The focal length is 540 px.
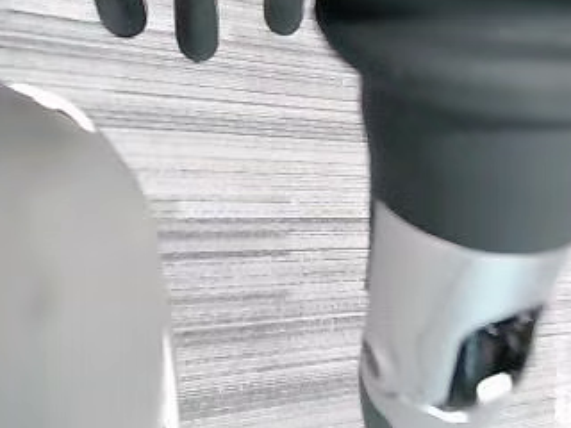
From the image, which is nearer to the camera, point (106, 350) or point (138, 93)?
point (106, 350)

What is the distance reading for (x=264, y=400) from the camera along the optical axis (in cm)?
61.3

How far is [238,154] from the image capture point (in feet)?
1.992

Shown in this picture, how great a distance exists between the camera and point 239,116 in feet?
2.001

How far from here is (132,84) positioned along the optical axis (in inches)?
22.02

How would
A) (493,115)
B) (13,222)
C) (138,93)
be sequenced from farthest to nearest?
(138,93)
(13,222)
(493,115)

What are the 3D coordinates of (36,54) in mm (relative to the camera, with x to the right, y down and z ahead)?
(-248, -159, 521)

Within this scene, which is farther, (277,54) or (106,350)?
(277,54)

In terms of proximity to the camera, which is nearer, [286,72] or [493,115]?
[493,115]

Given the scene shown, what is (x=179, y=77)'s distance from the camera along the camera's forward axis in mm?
581

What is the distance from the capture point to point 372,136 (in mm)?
65

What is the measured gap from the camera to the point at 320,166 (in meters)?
0.651

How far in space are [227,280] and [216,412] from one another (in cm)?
13.4

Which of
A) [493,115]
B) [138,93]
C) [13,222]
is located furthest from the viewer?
[138,93]

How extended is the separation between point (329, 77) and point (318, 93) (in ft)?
0.089

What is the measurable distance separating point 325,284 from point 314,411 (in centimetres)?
13.9

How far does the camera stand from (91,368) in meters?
0.139

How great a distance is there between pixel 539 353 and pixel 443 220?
2.683 feet

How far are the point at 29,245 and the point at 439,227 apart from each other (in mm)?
105

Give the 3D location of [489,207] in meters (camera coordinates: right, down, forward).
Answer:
(0.023, -0.001, 0.061)

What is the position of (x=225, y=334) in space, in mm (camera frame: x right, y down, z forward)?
(-64, 126, 595)

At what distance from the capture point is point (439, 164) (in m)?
0.060

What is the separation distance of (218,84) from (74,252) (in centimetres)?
48.4
